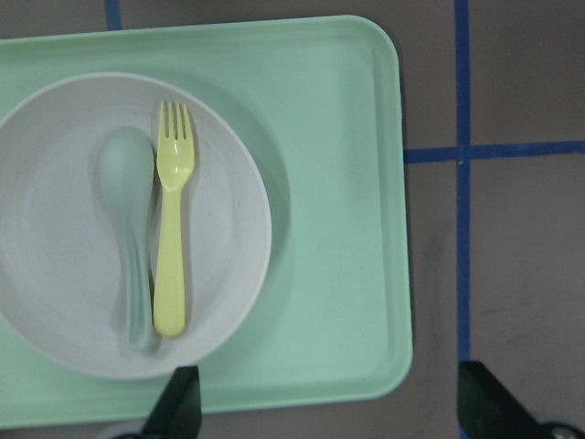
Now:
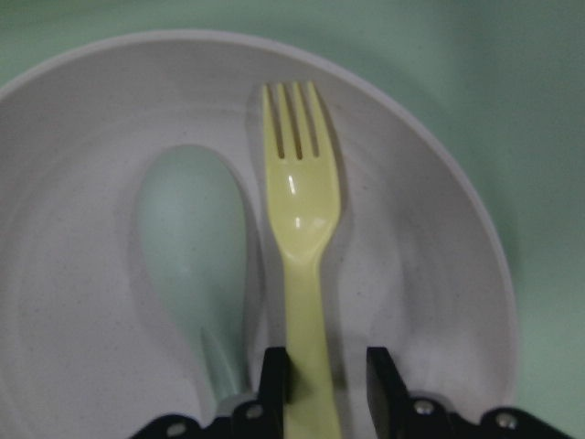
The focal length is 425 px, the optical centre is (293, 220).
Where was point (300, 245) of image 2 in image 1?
[178, 181]
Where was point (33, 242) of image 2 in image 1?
[44, 166]
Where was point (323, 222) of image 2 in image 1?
[191, 171]
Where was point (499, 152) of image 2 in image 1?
[286, 148]
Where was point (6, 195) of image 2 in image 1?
[35, 140]
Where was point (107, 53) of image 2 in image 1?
[93, 79]
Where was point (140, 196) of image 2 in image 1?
[102, 148]
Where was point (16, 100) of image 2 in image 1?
[49, 95]
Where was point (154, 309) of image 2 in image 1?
[102, 209]
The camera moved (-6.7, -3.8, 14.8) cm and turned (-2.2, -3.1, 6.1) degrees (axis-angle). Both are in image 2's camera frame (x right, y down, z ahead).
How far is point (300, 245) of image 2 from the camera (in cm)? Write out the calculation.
Match in image 1: (178, 181)
Lens distortion: small
Corrected for the turn = (178, 181) rotated by (2.2, 3.1, -6.1) degrees = (198, 176)
Shift in x = 198 - 300 = -102 px
Pixels from centre = 198 - 293 = -95 px
Depth = (focal length * move right - pixels from centre * move ahead) / shift = (425 * (-6.7) - (-95) * 14.8) / (-102) = (-2847.5 - (-1406)) / (-102) = -1441.5 / (-102) = 14.1 cm
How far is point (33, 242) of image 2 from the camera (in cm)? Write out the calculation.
Match in image 1: (44, 166)
Lens distortion: small
Corrected for the turn = (44, 166) rotated by (2.2, 3.1, -6.1) degrees = (68, 176)
Shift in y = 176 - 242 = -66 px
Pixels from centre = 176 - 220 = -44 px
Depth = (focal length * move down - pixels from centre * move ahead) / shift = (425 * (-3.8) - (-44) * 14.8) / (-66) = (-1615 - (-651.2)) / (-66) = -963.8 / (-66) = 14.6 cm
